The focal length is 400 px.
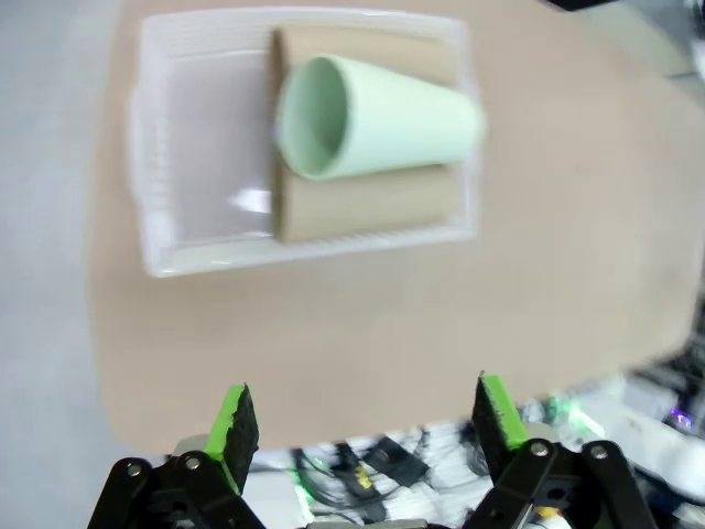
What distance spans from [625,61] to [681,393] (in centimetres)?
218.2

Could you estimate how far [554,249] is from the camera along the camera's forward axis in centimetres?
50.7

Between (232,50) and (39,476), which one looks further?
(39,476)

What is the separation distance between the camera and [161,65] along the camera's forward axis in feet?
1.034

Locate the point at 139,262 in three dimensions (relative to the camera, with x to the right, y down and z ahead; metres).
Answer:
(-0.205, -0.007, 0.347)

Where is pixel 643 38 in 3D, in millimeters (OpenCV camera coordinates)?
(1849, -1472, 1715)

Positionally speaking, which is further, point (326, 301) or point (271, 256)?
point (326, 301)

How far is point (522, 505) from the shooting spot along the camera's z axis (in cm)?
7.8

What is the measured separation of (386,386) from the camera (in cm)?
46.0

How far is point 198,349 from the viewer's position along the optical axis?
38.0cm

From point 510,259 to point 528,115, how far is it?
18.9 centimetres

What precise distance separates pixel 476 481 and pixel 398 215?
69.6cm

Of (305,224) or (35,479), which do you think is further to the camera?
(35,479)

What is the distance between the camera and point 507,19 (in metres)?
0.415

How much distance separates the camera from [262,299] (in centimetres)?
39.3

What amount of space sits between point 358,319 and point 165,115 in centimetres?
28.9

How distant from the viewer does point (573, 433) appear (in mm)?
812
